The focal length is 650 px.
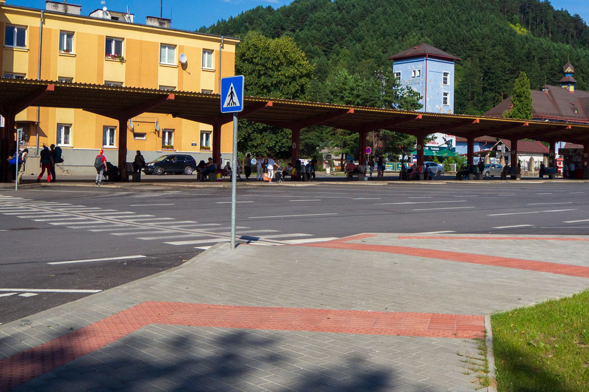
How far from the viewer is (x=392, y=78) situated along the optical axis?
7313 cm

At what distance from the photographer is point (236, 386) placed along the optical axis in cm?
435

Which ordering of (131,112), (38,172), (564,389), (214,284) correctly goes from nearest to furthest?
(564,389) → (214,284) → (131,112) → (38,172)

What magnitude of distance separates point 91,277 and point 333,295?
343 centimetres

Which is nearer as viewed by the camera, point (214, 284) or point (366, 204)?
point (214, 284)

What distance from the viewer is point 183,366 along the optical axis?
15.7 feet

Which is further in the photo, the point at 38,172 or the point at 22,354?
the point at 38,172

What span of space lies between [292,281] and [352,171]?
40185mm

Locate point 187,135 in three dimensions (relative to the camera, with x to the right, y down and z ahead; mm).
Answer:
(-8908, -5071, 54451)

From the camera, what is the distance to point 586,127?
5577 cm

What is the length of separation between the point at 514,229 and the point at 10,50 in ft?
134

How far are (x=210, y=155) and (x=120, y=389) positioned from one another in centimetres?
5177

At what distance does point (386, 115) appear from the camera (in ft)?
140

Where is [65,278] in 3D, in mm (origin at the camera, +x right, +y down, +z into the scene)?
(-2957, 1066, 8655)

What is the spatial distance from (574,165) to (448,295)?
206 ft

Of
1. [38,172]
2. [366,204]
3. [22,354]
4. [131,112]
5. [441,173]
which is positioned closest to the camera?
[22,354]

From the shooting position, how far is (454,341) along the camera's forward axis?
17.7ft

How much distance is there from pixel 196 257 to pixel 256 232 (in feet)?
14.7

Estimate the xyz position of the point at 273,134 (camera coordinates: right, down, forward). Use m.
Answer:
(-2.01, -6.05, 63.07)

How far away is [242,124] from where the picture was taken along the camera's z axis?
6181cm

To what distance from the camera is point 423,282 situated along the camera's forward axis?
8057mm

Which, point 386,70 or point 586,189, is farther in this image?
point 386,70

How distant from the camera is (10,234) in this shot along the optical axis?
1343 cm
